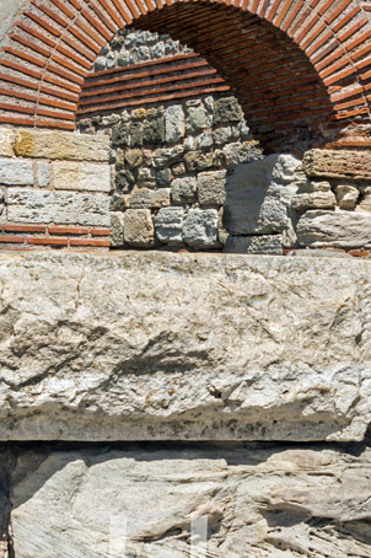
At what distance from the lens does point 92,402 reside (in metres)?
1.97

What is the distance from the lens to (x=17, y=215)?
18.9 feet

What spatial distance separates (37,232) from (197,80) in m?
4.10

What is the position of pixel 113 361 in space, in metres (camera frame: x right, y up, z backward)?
(-0.14, -0.16, -1.96)

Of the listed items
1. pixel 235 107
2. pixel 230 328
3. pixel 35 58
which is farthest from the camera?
pixel 235 107

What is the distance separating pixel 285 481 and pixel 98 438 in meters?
0.42

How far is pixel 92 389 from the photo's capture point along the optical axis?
1959 mm

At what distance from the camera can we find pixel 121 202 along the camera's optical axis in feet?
34.8

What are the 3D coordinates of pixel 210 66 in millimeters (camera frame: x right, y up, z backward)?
(229, 1911, -9018)

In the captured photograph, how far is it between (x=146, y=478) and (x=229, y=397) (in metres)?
0.24

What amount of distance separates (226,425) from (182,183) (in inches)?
303

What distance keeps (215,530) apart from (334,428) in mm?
345

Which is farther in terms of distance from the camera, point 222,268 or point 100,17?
point 100,17

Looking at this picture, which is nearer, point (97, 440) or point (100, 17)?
point (97, 440)

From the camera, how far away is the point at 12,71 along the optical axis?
621 centimetres

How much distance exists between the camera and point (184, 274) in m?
2.07

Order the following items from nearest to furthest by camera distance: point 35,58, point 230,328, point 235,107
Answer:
point 230,328, point 35,58, point 235,107

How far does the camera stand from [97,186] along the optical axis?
5936mm

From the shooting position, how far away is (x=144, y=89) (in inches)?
400

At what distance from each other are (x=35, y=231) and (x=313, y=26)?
2663 millimetres

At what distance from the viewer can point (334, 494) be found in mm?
2134

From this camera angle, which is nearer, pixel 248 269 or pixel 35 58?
pixel 248 269

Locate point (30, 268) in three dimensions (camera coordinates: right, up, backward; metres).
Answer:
(-0.30, 0.02, -1.94)
